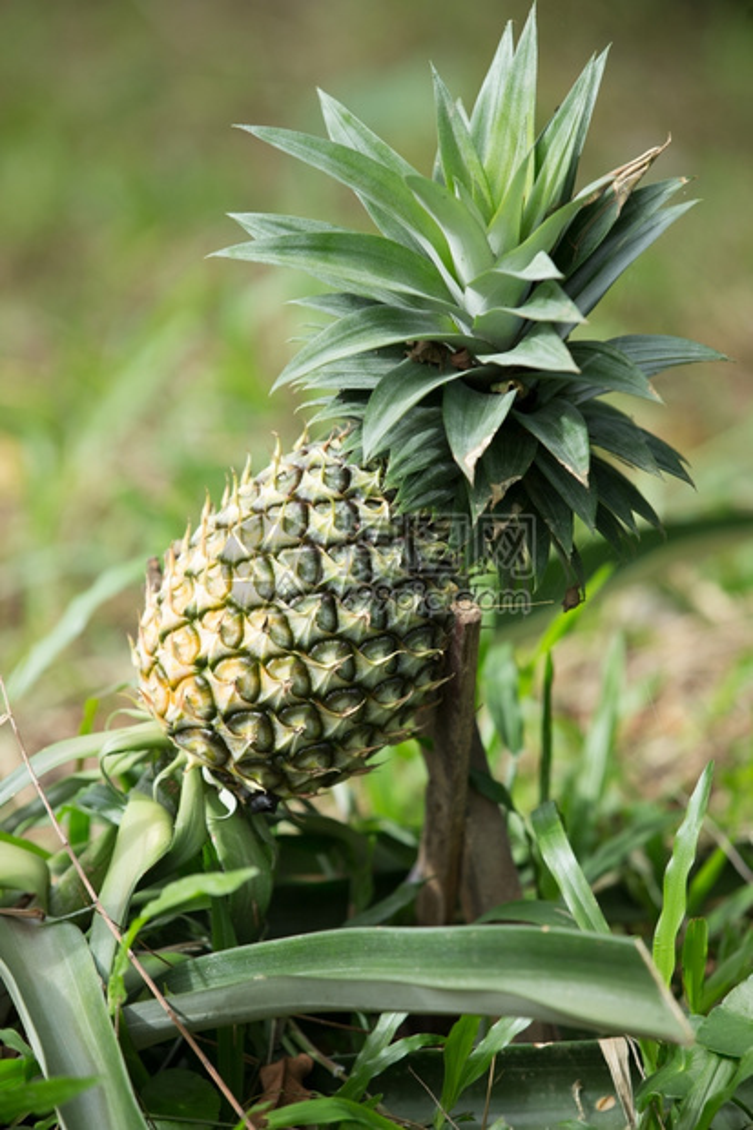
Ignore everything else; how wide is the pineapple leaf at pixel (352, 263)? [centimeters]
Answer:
Maybe 2.1 centimeters.
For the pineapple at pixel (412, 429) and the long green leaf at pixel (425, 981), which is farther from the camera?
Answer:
It's the pineapple.
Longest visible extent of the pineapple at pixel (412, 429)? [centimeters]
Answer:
Around 31.2 centimeters, longest side.
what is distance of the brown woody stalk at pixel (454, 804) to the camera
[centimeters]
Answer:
67.1 centimeters from the camera.
